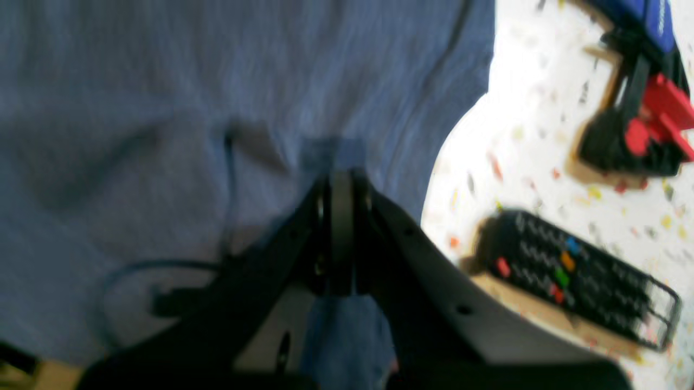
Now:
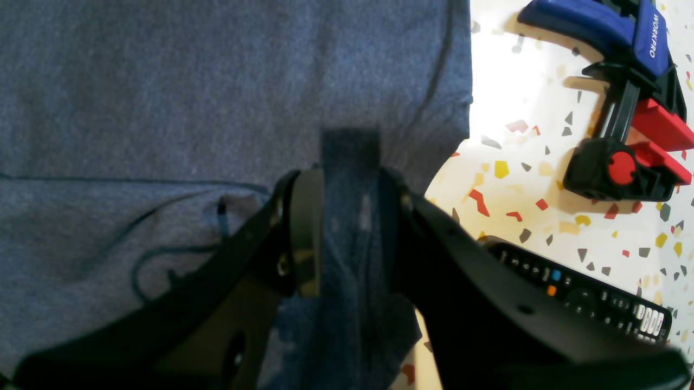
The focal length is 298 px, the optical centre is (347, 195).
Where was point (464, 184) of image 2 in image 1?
[481, 144]
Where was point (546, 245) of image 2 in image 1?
[558, 216]
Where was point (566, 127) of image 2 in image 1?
[582, 95]
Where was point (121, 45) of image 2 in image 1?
out of view
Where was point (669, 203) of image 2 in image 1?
[672, 185]
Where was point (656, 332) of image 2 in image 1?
[664, 313]
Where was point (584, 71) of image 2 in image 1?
[601, 40]
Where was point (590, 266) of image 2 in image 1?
[600, 241]
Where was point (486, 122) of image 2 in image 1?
[506, 82]
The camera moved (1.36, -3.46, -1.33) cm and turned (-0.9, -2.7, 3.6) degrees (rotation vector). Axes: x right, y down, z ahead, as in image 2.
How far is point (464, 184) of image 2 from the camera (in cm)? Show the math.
In image 1: (481, 144)
Lens distortion: small
Without the rotation = (481, 144) rotated by (0.9, 2.7, -3.6) degrees = (495, 129)
Parallax in y = 129 - 184 = -55 px
Pixels from centre = 129 - 195 = -66 px
Depth = (focal length × move down - pixels from centre × move ahead) / parallax = (298 × (-3.46) - (-66) × (-1.33)) / (-55) = (-1031.08 - 87.78) / (-55) = -1118.86 / (-55) = 20.3 cm
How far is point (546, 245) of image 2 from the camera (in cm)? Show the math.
In image 1: (558, 216)
Lens distortion: small
Without the rotation = (558, 216) rotated by (0.9, 2.7, -3.6) degrees = (580, 198)
Parallax in y = 198 - 245 = -47 px
Pixels from centre = 198 - 195 = 3 px
Depth = (focal length × move down - pixels from centre × move ahead) / parallax = (298 × (-3.46) - 3 × (-1.33)) / (-47) = (-1031.08 - (-3.99)) / (-47) = -1027.09 / (-47) = 21.9 cm
